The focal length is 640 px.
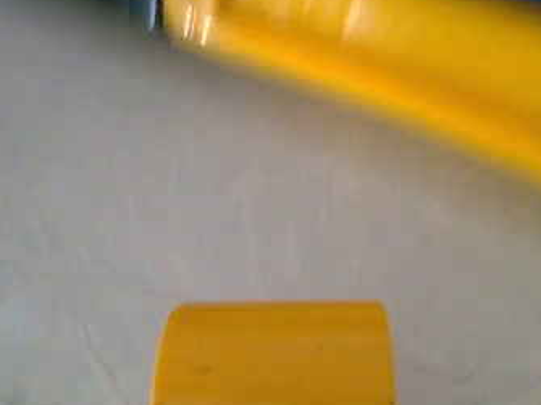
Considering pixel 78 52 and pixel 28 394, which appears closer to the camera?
pixel 28 394

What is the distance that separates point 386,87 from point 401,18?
1.4cm

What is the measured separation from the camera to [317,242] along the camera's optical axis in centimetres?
16.8

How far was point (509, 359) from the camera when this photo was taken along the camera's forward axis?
0.149 metres

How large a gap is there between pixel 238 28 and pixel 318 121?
4.0cm

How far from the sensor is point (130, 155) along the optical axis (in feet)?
0.619

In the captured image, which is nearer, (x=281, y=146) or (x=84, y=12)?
(x=281, y=146)

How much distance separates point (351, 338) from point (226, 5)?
0.297 feet

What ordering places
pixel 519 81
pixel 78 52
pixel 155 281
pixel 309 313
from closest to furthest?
pixel 309 313
pixel 519 81
pixel 155 281
pixel 78 52

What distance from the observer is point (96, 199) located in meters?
0.188

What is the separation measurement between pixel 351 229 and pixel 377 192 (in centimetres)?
1.2

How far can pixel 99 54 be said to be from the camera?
20.0cm

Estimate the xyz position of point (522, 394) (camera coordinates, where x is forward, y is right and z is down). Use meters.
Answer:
(0.146, 0.059, 0.045)

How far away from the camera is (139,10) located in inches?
6.32

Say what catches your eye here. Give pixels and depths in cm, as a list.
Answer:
- yellow bin [433, 50]: 12.8 cm

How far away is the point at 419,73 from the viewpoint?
0.432 feet

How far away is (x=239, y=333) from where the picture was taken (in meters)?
0.084

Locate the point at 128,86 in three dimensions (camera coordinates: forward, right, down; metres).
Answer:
(0.195, -0.043, -0.035)
